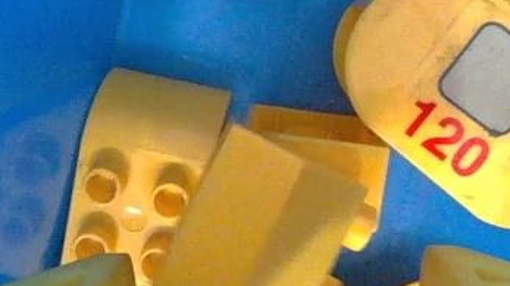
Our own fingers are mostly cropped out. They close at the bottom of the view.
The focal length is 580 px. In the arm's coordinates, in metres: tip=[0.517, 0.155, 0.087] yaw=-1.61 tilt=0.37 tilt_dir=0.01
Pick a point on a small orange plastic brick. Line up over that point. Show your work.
Small orange plastic brick: at (155, 126)
Spot straight below the gripper: (279, 271)
Error right in the picture ≈ -0.030 m
Error up in the picture ≈ 0.018 m
Picture right, in the arm's axes = (cos(yaw), sin(yaw)) = (cos(-1.61), sin(-1.61)) = (-0.039, -0.999)
Picture up, in the arm's axes = (-sin(yaw), cos(yaw)) = (0.999, -0.039)
Move = error right · picture right + error up · picture up = -0.030 · (-0.039, -0.999) + 0.018 · (0.999, -0.039) = (0.019, 0.029) m
New position = tip + move = (0.517, 0.155) + (0.019, 0.029) = (0.536, 0.184) m
Distance to move = √(0.019² + 0.029²) = 0.035 m
Lined up to begin with (within 0.02 m)? 0.035 ≥ 0.02, so no
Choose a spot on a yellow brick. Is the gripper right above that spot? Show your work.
Yellow brick: at (243, 276)
Spot straight below the gripper: (279, 271)
Error right in the picture ≈ -0.006 m
Error up in the picture ≈ 0.000 m
Picture right, in the arm's axes = (cos(yaw), sin(yaw)) = (cos(-1.61), sin(-1.61)) = (-0.039, -0.999)
Picture up, in the arm's axes = (-sin(yaw), cos(yaw)) = (0.999, -0.039)
Move = error right · picture right + error up · picture up = -0.006 · (-0.039, -0.999) + 0.000 · (0.999, -0.039) = (0.000, 0.006) m
New position = tip + move = (0.517, 0.155) + (0.000, 0.006) = (0.517, 0.161) m
Distance to move = √(0.000² + 0.006²) = 0.006 m
Lined up (within 0.02 m)? 0.006 < 0.02, so yes
